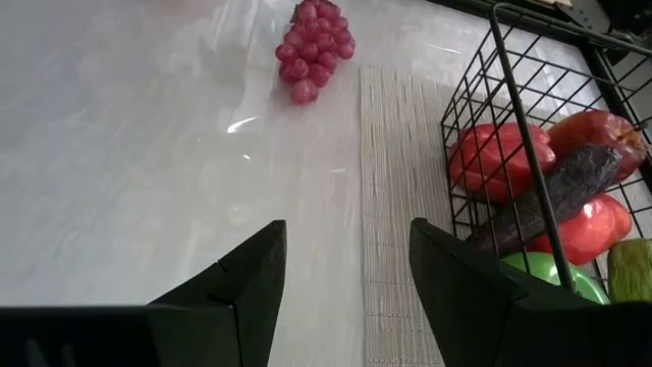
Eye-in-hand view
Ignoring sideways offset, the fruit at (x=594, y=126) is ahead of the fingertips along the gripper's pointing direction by 19 cm.
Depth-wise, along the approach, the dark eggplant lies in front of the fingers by 13 cm.
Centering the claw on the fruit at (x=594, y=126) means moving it 23 cm right and 0 cm up.
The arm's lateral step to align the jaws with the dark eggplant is 18 cm right.
